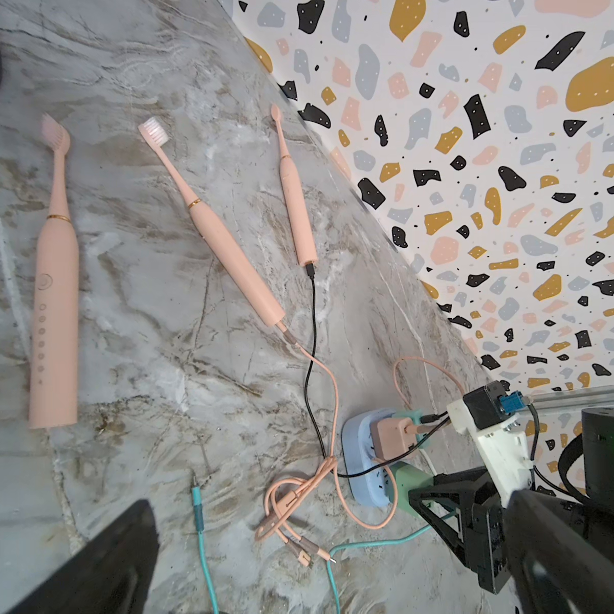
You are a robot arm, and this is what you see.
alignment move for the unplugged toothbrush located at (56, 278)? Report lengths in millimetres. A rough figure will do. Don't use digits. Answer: one hundred seventy-nine millimetres to the left and eight millimetres up
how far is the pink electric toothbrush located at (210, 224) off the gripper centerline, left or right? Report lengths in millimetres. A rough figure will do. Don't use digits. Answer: one hundred eleven millimetres to the left
